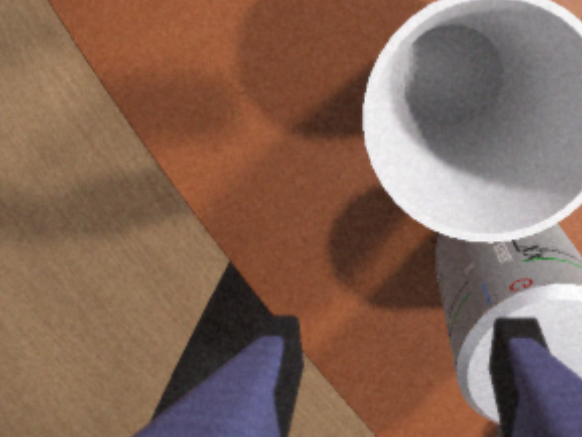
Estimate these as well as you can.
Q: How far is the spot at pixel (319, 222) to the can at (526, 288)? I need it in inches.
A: Roughly 5.5 inches in a straight line.
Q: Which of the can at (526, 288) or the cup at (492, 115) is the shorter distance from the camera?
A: Should be the can.
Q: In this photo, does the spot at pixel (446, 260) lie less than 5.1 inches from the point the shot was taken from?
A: No.
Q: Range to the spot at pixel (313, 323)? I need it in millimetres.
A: Looks like 329 millimetres.
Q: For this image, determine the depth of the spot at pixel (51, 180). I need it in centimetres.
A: The camera is 123.1 centimetres from the spot at pixel (51, 180).
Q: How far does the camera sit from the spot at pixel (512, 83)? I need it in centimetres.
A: 24.1 centimetres from the camera.
